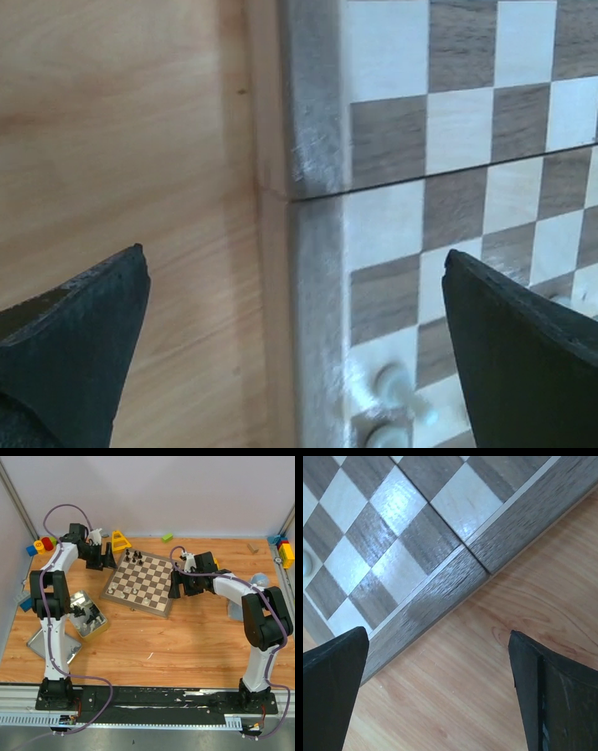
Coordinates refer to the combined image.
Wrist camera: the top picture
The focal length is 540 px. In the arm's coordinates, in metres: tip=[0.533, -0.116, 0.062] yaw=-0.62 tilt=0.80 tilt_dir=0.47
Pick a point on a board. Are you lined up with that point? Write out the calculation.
Board: pixel (511, 80)
Spot straight below the gripper: (241, 225)
Offset right in the image ~ 0.095 m
Offset up in the image ~ 0.051 m
Image right, in the arm's axes = (cos(yaw), sin(yaw)) = (cos(-0.62), sin(-0.62)) = (0.814, -0.581)
Image up, in the arm's axes = (-sin(yaw), cos(yaw)) = (0.581, 0.814)
Move = offset right * image right + offset up * image up = 0.095 * (0.814, -0.581) + 0.051 * (0.581, 0.814) = (0.107, -0.014) m
New position = tip + move = (0.533, -0.116) + (0.107, -0.014) = (0.640, -0.130) m
Length of the move = sqrt(0.107**2 + (-0.014)**2) = 0.108 m
Lined up (within 0.02 m)? 0.108 >= 0.02, so no
